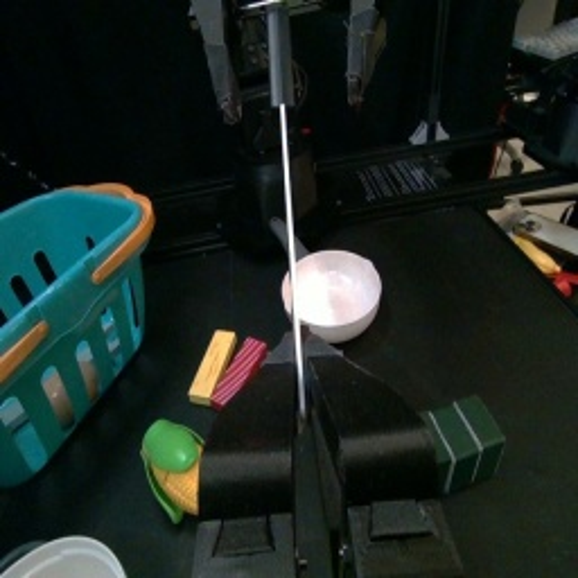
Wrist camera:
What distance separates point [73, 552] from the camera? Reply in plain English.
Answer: Somewhere near 8.6 in.
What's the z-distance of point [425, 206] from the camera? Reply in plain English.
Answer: Roughly 21.2 in.
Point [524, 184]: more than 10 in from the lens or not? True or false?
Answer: True
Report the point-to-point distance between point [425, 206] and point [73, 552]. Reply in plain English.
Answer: Straight line: 20.4 in.
